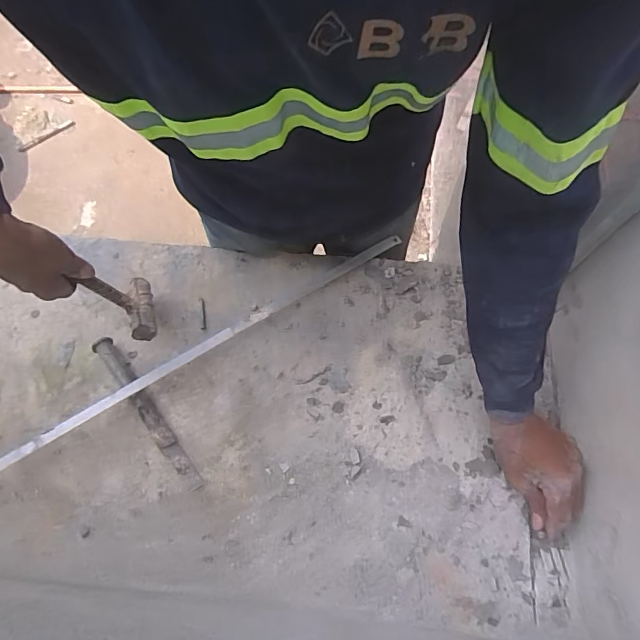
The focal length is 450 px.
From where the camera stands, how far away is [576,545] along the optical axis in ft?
1.604

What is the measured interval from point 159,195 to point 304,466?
56.23 inches

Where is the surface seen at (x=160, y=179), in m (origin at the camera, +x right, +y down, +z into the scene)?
(-0.616, -0.544, 1.730)

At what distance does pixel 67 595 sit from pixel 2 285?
1.472ft

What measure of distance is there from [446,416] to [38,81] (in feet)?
6.969

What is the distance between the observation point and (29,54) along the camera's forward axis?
184.8 cm

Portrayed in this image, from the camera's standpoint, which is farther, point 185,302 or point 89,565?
point 185,302

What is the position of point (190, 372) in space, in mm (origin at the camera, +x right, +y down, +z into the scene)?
(-181, 73, 622)

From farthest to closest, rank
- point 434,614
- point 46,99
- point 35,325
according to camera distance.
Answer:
point 46,99
point 35,325
point 434,614

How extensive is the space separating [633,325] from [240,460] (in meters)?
0.465

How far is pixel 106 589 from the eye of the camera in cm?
49.9

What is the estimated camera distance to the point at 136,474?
57.1 cm

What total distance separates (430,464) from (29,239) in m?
0.505

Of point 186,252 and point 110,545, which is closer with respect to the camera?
point 110,545

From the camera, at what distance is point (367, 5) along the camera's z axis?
0.224m

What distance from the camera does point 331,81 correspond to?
0.923ft

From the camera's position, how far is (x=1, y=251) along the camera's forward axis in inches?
16.85

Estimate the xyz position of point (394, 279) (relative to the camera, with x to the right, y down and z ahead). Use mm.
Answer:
(110, -60, 659)

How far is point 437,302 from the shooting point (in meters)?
0.647

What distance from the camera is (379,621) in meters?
0.489

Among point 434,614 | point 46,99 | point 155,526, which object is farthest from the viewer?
point 46,99

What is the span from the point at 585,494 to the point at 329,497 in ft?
0.940

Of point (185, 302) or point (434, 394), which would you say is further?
point (185, 302)
